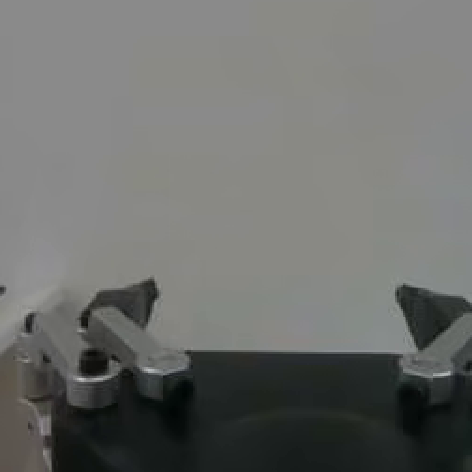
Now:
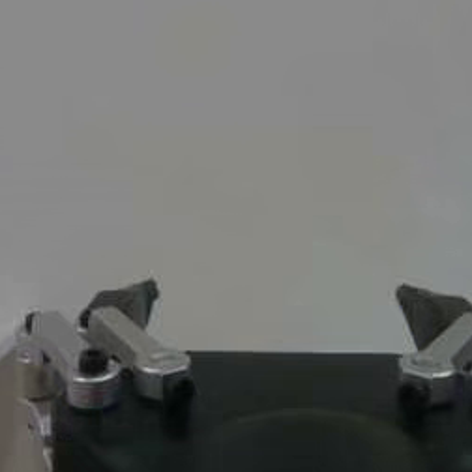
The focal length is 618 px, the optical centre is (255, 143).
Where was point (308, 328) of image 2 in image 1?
[343, 308]
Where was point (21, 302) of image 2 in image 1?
[53, 273]
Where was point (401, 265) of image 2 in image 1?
[443, 246]
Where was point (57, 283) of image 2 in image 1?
[90, 253]
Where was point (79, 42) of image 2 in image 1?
[119, 7]
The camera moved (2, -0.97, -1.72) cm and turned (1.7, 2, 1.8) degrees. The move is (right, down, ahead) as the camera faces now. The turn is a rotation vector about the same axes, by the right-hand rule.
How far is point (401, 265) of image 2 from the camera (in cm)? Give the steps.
Same point in image 1: (443, 246)
Lens distortion: small
Without the rotation = (443, 246) rotated by (-1.7, -2, -1.8) degrees = (424, 258)
Disparity in x = 424 - 401 = 23 px
Pixels from centre = 424 - 255 = 169 px
Depth = (focal length * move right - pixels from centre * move ahead) / disparity = (618 * 2 - 169 * (-1.72)) / 23 = (1236 - (-290.68)) / 23 = 1526.68 / 23 = 66.4 cm
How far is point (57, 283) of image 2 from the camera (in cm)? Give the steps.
Same point in image 1: (90, 253)
Lens distortion: small
Without the rotation = (90, 253) rotated by (-1.7, -2, -1.8) degrees = (70, 279)
Disparity in x = 70 - 57 = 13 px
Pixels from centre = 70 - 255 = -185 px
Depth = (focal length * move right - pixels from centre * move ahead) / disparity = (618 * 2 - (-185) * (-1.72)) / 13 = (1236 - 318.2) / 13 = 917.8 / 13 = 70.6 cm
